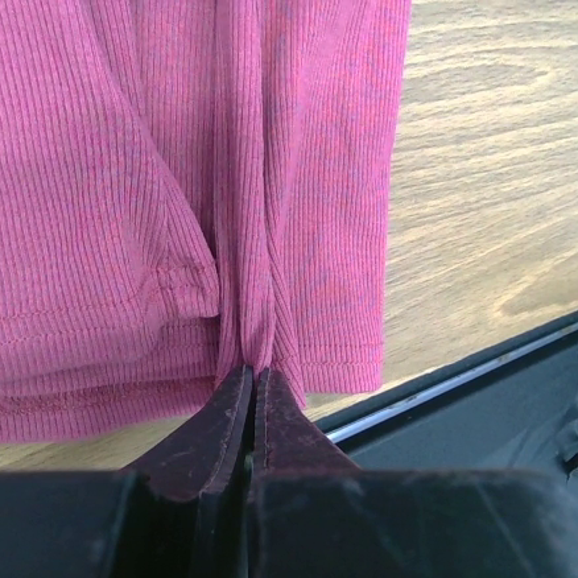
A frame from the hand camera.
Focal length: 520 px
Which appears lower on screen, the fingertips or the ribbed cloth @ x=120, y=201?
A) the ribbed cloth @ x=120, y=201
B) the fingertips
B) the fingertips

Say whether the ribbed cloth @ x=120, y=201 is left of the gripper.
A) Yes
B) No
A) Yes

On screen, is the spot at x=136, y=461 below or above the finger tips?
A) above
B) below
B) below

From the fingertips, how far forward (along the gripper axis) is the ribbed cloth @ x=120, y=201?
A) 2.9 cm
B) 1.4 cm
A) 2.9 cm

